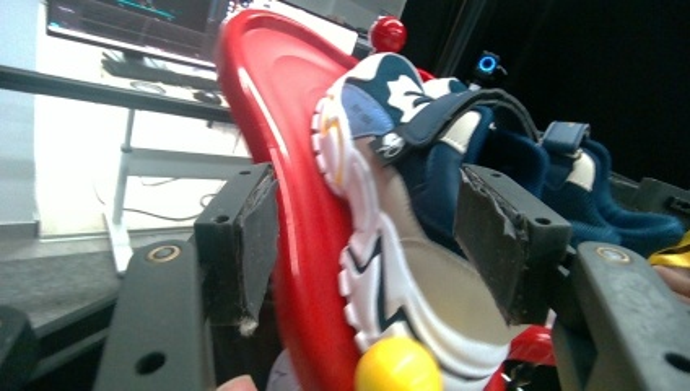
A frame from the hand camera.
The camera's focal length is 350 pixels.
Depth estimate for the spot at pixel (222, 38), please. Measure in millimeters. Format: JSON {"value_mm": 223}
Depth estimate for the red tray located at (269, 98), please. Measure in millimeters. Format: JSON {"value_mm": 219}
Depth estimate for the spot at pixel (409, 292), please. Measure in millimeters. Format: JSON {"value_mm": 152}
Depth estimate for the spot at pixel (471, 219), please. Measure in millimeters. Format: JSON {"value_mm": 101}
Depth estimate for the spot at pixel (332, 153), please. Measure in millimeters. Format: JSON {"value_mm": 210}
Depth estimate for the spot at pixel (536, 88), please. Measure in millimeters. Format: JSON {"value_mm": 1294}
